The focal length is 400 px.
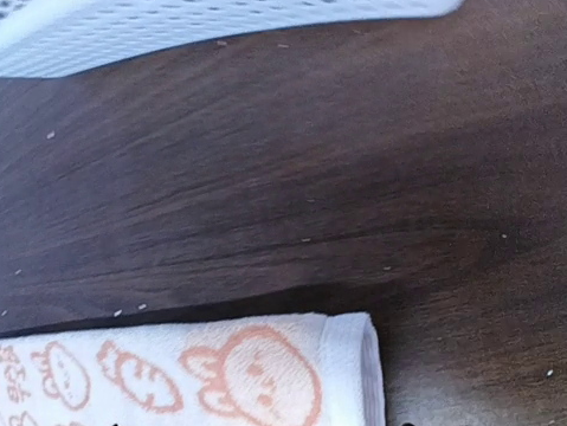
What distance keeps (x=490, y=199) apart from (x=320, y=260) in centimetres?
7.2

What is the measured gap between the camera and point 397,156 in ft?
0.51

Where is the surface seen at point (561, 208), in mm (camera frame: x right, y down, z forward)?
(103, -3, 124)

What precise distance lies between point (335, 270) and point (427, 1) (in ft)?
0.37

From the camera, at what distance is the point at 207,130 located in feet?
0.64

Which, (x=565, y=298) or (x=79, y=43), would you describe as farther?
(x=79, y=43)

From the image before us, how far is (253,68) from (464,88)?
99 millimetres

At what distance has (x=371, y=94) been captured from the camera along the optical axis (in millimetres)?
161

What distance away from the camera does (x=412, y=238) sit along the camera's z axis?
0.487 feet

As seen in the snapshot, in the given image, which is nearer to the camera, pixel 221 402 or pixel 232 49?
pixel 221 402

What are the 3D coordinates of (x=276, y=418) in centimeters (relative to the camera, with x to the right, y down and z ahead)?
(-0.2, 8.4, 15.0)

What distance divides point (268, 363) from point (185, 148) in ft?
0.38

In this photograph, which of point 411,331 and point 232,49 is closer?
point 411,331

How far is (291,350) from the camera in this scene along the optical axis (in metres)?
0.15

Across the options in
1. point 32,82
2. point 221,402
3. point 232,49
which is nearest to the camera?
point 221,402

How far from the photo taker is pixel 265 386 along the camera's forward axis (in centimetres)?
15.3

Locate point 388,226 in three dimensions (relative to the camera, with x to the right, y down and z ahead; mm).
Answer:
(41, 5, 153)

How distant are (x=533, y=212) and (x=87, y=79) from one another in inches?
10.83

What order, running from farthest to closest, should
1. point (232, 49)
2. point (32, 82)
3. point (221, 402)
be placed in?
point (32, 82) > point (232, 49) > point (221, 402)

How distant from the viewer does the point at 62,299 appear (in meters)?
0.24

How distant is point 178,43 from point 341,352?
174 millimetres

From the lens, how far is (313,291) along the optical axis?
6.46 inches

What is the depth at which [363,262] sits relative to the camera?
0.512ft
